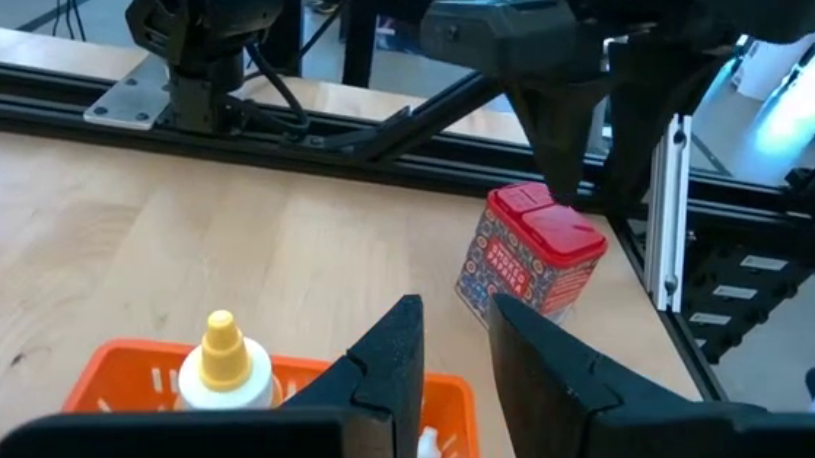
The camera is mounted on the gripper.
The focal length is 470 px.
Input: Find the gripper displacement, left-right and up-down in the camera view, that aligns it with the orange bin at x=129, y=377.
1: 12.4 cm to the left, then 6.6 cm up
2: 12.4 cm to the left, then 6.6 cm down
3: 12.4 cm to the right, then 6.6 cm down
4: 12.4 cm to the right, then 6.6 cm up
Output: 2: 12.4 cm to the left, then 6.6 cm down
Input: find the forward offset of the orange bin at x=129, y=377 from the fingertips along the gripper's pointing direction
1: 6.1 cm
2: 3.7 cm
Output: 1: 6.1 cm
